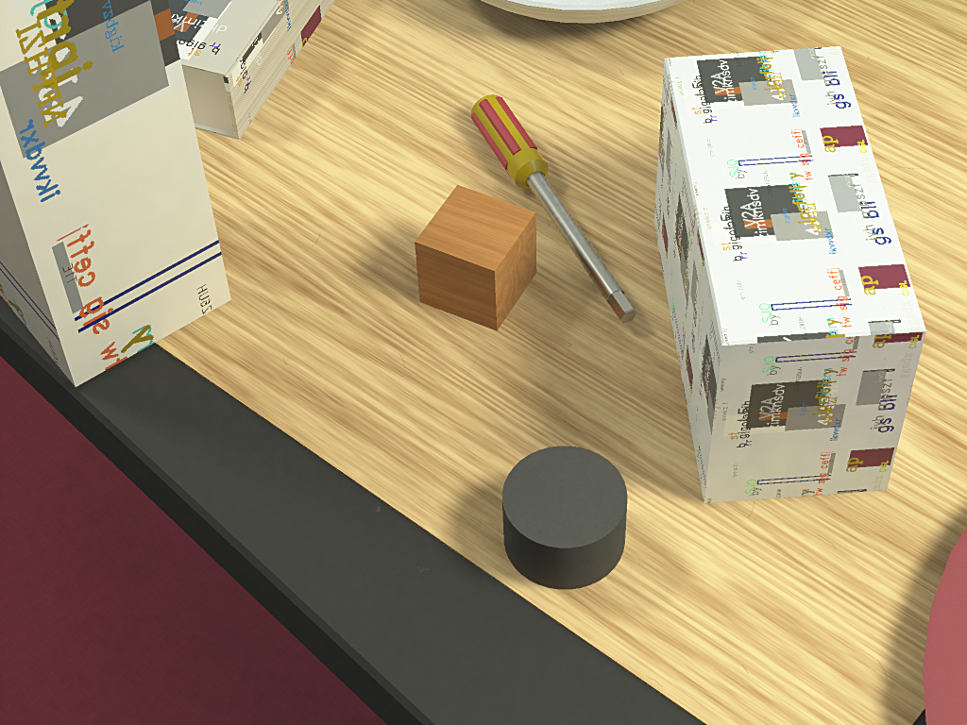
<question>Is the spot at column 85, row 450 nearer the camera than the box seen at column 782, row 277, or is it the reverse?</question>
<answer>The box seen at column 782, row 277.</answer>
<question>Is the screwdriver seen at column 534, row 177 nearer the camera than the cap seen at column 564, row 517, or is it the reverse?</question>
<answer>The cap.</answer>
<question>Is the spot at column 103, row 690 nearer the camera than the block seen at column 476, row 257, or is it the reverse?</question>
<answer>The block seen at column 476, row 257.</answer>
<question>How far is it from the spot at column 85, row 450 over to the block seen at column 476, row 257?</question>
<answer>124.4cm.</answer>
<question>What depth would a depth sensor at the camera report for the spot at column 211, row 105?</question>
<answer>68.9cm.</answer>
